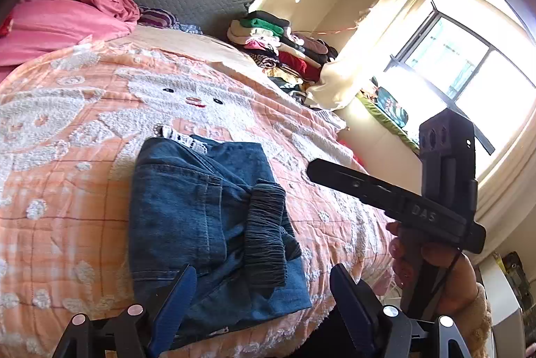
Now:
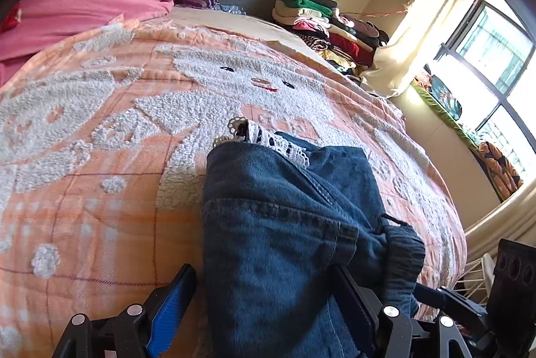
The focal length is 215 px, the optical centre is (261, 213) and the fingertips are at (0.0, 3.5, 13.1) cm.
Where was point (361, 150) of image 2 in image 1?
[258, 145]
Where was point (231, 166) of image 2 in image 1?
[148, 150]
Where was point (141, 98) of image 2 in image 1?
[103, 113]
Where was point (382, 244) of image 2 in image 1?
[246, 191]
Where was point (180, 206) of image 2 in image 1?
[123, 178]
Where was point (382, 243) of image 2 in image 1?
[247, 191]
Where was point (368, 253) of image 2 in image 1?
[232, 195]
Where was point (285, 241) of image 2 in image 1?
[172, 182]
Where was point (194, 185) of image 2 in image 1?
[132, 168]
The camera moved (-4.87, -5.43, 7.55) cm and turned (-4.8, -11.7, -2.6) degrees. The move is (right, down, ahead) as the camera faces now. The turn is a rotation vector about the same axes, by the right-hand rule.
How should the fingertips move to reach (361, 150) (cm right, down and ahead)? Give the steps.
In image 1: (258, 145)
Lens distortion: too large to triangulate
Depth by eye ≈ 20.4 cm
Right of the camera ≈ 10.6 cm
Down from the camera ≈ -6.7 cm
Offset = (right, down, depth) - fingertips = (10.6, -6.7, 20.4) - (0.0, 3.5, 13.1) = (10.6, -10.2, 7.3) cm
Would closing now pinch that exact spot? no
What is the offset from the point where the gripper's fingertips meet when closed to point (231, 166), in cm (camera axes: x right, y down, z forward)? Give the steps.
In image 1: (148, 150)
Lens distortion: too large to triangulate
Depth by eye ≈ 11.3 cm
Right of the camera = (x - centre x) * depth / focal length = (231 - 261) * 11.3 / 215 = -1.6 cm
Down from the camera = (y - centre y) * depth / focal length = (166 - 213) * 11.3 / 215 = -2.5 cm
Offset = (right, down, depth) - fingertips = (-1.6, -2.5, 11.3) - (0.0, 3.5, 13.1) = (-1.6, -6.0, -1.8) cm
Would closing now pinch that exact spot? no
